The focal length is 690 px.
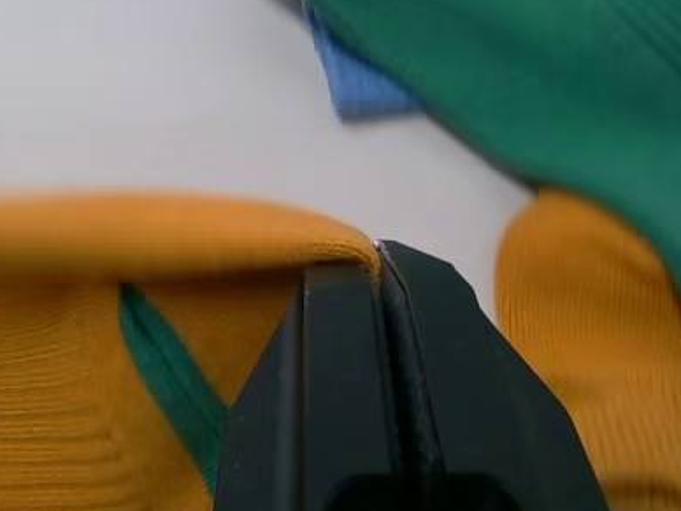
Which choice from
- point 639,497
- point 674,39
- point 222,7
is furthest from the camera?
point 222,7

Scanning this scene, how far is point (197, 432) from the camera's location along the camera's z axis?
0.362 feet

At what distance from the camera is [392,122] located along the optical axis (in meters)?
0.15

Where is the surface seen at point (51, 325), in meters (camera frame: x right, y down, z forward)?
(-0.051, 0.012, 0.119)

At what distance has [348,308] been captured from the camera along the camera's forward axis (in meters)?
0.08

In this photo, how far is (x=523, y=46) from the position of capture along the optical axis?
14.5 cm

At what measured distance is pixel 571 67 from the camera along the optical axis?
14.3cm

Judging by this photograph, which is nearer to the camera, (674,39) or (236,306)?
(236,306)

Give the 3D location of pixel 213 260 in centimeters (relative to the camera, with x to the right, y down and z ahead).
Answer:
(-2.0, 0.1, 10.5)

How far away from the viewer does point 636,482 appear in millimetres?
108

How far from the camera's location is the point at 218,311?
0.11 meters

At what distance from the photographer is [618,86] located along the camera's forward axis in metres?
0.14

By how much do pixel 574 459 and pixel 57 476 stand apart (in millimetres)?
83

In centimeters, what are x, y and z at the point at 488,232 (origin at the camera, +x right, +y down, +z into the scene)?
(3.0, -0.5, 14.3)

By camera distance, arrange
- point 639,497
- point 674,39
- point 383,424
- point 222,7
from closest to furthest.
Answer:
point 383,424
point 639,497
point 674,39
point 222,7

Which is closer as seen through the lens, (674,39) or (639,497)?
(639,497)

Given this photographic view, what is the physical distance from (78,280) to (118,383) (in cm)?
2.0

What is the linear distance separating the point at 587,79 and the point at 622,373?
0.06 m

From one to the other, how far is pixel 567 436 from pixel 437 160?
9.2 centimetres

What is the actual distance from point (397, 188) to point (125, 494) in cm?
7.8

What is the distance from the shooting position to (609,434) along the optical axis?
113mm

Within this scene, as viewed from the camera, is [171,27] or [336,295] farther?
[171,27]

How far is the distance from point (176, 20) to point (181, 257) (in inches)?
3.28
